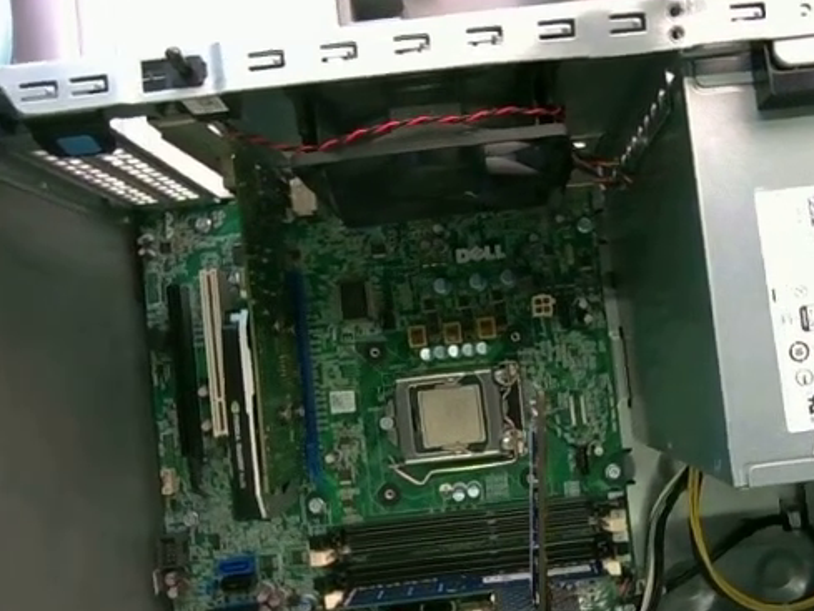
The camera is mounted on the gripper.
### If the box drawn around the blue strip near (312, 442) is expanded until it covers the square processor socket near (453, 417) too, which vertical edge of the box stays where it was, the right or left one?
left

### If a sideways scanning beam hits the square processor socket after the blue strip, is it travelling toward the left or right?
right

